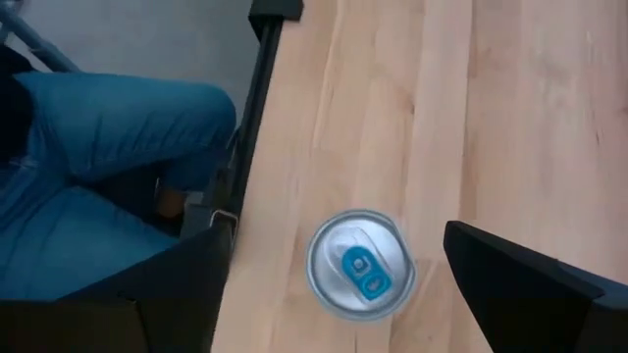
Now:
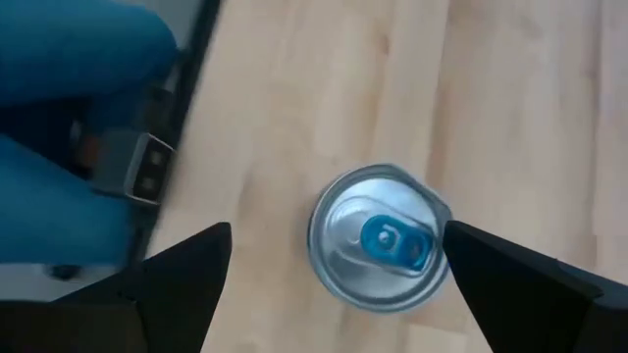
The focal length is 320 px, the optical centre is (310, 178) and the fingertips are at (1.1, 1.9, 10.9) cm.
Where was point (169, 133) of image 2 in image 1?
[233, 203]
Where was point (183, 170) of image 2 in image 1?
[246, 231]
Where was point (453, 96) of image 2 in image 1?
[481, 145]
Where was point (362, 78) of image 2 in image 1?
[391, 138]
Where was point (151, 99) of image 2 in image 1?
[217, 179]
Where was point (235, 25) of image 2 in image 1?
[280, 105]
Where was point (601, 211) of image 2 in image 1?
out of view
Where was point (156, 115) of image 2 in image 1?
[222, 190]
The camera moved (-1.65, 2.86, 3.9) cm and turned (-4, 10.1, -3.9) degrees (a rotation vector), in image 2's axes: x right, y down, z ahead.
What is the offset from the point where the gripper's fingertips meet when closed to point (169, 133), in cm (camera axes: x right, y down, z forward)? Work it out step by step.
In image 1: (233, 203)
Lens distortion: small
Corrected for the turn = (233, 203) rotated by (4, -10.1, 3.9) degrees = (169, 174)
Shift in y = 174 − 133 = 41 px
Pixels from centre = 174 − 178 = -4 px
Depth = (focal length × move down − pixels from centre × move ahead) / shift = (320 × 2.86 − (-4) × 3.9) / 41 = (915.2 − (-15.6)) / 41 = 930.8 / 41 = 22.7 cm
Right of the camera = (x − centre x) × depth / focal length = (169 − 310) × 22.7 / 320 = -10.0 cm
Down from the camera = (y − centre y) × depth / focal length = (133 − 178) × 22.7 / 320 = -3.2 cm
From the fingertips = (right, down, depth) − fingertips = (-10.0, -3.2, 22.7) − (1.1, 1.9, 10.9) = (-11.1, -5.1, 11.8) cm
If I closed now, would that point be between the fingertips? no
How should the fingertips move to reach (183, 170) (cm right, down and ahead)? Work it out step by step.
In image 1: (246, 231)
Lens distortion: small
Corrected for the turn = (246, 231) rotated by (4, -10.1, 3.9) degrees = (182, 204)
Shift in y = 204 − 170 = 34 px
Pixels from centre = 204 − 178 = 26 px
Depth = (focal length × move down − pixels from centre × move ahead) / shift = (320 × 2.86 − 26 × 3.9) / 34 = (915.2 − 101.4) / 34 = 813.8 / 34 = 23.9 cm
Right of the camera = (x − centre x) × depth / focal length = (183 − 310) × 23.9 / 320 = -9.5 cm
Down from the camera = (y − centre y) × depth / focal length = (170 − 178) × 23.9 / 320 = -0.6 cm
From the fingertips = (right, down, depth) − fingertips = (-9.5, -0.6, 23.9) − (1.1, 1.9, 10.9) = (-10.6, -2.5, 13.0) cm
If I closed now, would that point be between the fingertips? no
